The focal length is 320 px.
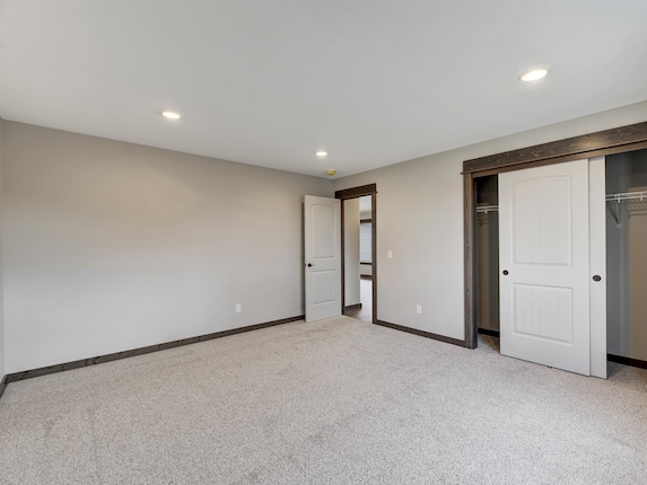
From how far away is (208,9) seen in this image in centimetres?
154

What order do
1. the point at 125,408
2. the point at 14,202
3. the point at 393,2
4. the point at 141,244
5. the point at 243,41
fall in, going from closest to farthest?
the point at 393,2, the point at 243,41, the point at 125,408, the point at 14,202, the point at 141,244

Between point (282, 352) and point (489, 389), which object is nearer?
point (489, 389)

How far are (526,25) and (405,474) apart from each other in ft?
8.14

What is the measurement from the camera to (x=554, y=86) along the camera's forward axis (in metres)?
2.27

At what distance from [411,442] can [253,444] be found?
987 millimetres

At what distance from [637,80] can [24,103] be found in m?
4.65

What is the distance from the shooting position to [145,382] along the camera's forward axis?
114 inches

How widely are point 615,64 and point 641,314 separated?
95.6 inches

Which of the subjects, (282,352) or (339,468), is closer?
(339,468)

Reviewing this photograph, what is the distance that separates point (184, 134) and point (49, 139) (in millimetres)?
1243

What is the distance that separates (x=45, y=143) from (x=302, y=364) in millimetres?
3320

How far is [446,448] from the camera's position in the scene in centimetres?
190

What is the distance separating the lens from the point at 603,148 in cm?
271

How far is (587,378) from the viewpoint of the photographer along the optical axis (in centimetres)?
280

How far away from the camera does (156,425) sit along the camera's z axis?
2207mm

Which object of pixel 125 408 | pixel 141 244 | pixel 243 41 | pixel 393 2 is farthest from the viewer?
pixel 141 244

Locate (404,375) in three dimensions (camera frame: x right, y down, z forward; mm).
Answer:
(772, 1253, 2954)

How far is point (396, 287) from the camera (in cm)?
449

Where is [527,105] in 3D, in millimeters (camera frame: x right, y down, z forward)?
(1714, -1148, 2589)

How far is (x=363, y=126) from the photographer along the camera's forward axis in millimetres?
3082

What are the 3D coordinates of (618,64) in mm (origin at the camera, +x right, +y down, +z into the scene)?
(1915, -1154, 1992)
